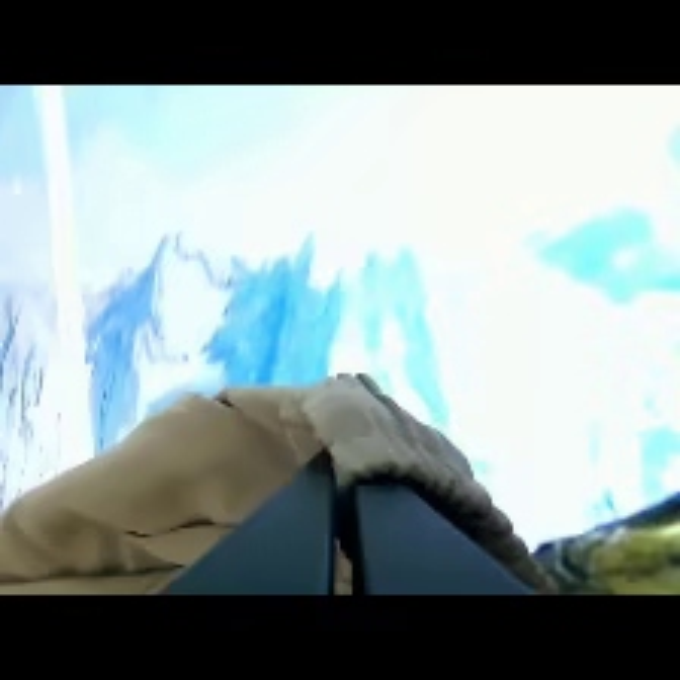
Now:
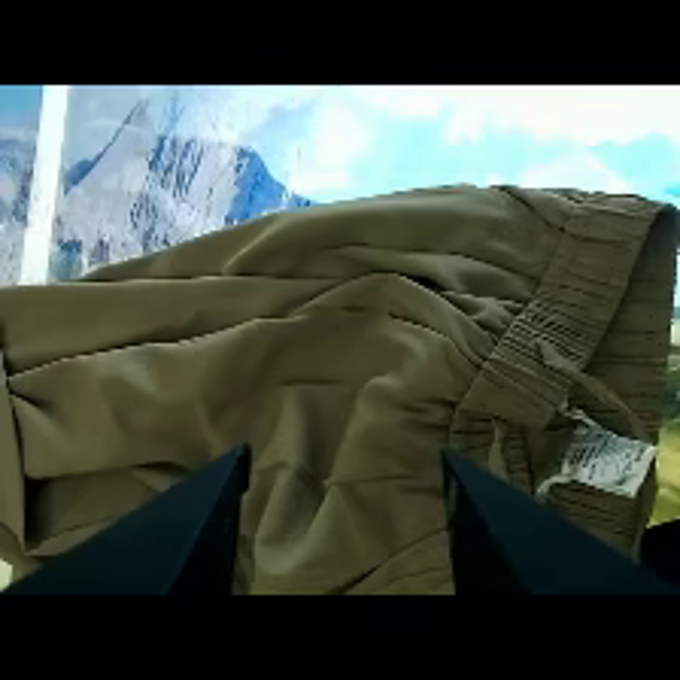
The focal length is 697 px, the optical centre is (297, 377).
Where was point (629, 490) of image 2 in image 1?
out of view
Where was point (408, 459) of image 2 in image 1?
out of view
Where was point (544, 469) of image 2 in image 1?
out of view
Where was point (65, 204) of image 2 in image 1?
out of view
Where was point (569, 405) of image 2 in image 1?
out of view
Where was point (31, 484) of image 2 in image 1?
out of view
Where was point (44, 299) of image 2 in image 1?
out of view
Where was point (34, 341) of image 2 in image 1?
out of view
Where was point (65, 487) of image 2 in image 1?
out of view
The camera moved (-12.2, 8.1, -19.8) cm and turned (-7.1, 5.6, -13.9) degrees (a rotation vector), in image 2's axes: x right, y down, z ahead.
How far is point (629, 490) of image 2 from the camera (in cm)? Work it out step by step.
Same point in image 1: out of view, so can't triangulate
Estimated depth ≈ 41.3 cm
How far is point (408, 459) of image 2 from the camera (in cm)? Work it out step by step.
Same point in image 1: out of view, so can't triangulate
Estimated depth ≈ 47.8 cm
